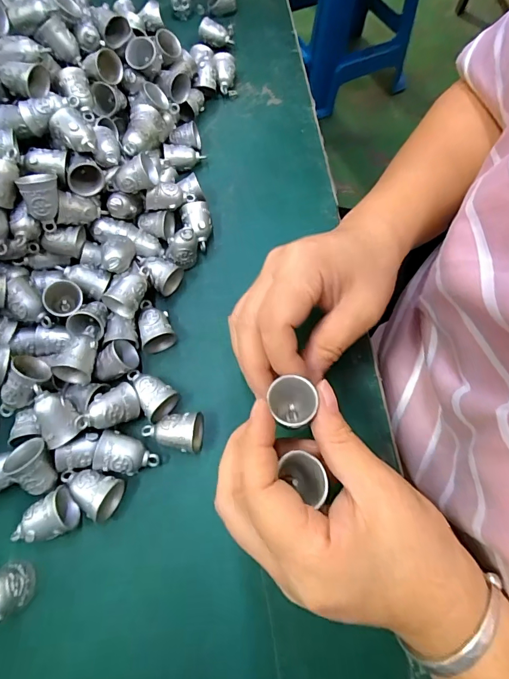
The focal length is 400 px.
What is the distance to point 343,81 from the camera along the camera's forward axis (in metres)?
1.113

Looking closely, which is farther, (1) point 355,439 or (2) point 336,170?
(2) point 336,170

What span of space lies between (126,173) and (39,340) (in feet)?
0.430

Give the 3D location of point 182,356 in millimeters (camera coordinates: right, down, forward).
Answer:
(-53, 10, 290)

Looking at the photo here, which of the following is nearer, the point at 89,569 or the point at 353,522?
the point at 353,522

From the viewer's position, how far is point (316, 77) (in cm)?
106.4

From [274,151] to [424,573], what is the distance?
0.319 m

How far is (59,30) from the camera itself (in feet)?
0.861

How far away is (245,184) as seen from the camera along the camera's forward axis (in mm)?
333

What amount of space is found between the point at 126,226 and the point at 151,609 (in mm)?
243

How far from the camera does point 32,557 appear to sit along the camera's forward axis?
0.250 m

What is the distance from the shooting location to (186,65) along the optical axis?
322mm

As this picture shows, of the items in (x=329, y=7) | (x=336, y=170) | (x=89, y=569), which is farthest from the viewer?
(x=336, y=170)

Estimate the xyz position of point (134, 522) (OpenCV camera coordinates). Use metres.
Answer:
(-0.074, 0.108, 0.259)

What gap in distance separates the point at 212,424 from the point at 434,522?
0.463ft

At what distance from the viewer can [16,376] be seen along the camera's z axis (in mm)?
238

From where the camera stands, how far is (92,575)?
25.2 cm

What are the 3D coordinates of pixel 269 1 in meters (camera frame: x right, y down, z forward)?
(0.018, -0.391, 0.400)

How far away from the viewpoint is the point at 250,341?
217mm

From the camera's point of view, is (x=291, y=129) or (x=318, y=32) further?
(x=318, y=32)

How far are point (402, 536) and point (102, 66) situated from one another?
352 millimetres

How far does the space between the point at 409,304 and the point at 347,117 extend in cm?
114.8

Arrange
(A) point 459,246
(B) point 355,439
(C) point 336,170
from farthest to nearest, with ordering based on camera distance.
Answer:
1. (C) point 336,170
2. (A) point 459,246
3. (B) point 355,439
